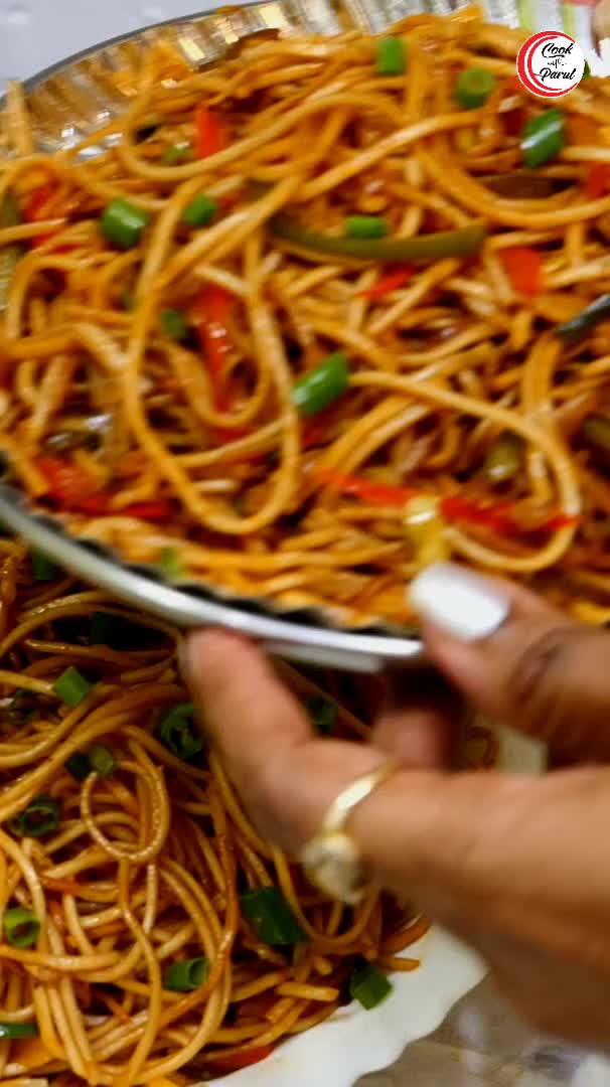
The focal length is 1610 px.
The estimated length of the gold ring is 2 cm.
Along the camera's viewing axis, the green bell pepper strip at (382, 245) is 26 cm out.
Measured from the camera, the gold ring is 21 cm away.
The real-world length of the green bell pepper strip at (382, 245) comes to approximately 3 cm.
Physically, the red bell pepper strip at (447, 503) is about 4 cm in length.
